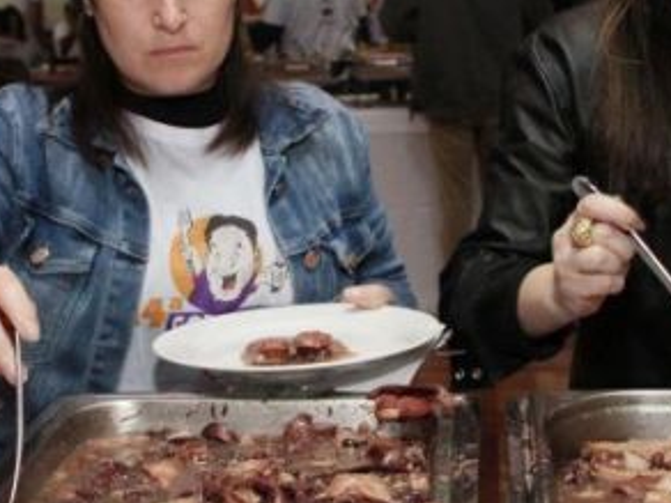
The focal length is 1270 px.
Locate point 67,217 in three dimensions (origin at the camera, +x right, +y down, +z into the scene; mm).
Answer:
(-386, -50, 1806)

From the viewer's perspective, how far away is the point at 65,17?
40.8 feet

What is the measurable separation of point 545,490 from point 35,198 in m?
0.91

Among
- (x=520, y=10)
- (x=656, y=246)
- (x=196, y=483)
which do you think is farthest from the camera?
(x=520, y=10)

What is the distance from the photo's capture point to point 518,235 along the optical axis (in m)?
1.73

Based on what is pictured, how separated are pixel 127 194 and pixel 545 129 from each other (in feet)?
1.98

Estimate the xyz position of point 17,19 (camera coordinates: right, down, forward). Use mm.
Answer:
(-2758, -2013, 10808)

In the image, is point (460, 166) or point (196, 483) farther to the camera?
point (460, 166)

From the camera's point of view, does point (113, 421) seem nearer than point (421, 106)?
Yes

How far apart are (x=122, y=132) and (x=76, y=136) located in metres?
0.07

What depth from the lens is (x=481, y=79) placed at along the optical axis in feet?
18.1

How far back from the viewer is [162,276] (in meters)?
1.84

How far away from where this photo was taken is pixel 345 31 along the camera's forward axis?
7.53m

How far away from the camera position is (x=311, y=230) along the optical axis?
1912 mm

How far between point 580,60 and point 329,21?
5.78m

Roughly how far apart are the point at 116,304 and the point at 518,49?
2.26 feet

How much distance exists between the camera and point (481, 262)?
1.72 metres

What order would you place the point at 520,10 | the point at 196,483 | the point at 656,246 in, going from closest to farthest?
the point at 196,483 < the point at 656,246 < the point at 520,10

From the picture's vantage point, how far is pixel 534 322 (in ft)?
5.30

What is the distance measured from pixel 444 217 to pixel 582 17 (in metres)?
3.98

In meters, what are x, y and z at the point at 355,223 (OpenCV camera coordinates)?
(0.03, -0.04, 1.97)

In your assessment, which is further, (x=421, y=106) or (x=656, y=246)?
(x=421, y=106)

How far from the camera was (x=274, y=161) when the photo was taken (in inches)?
75.4
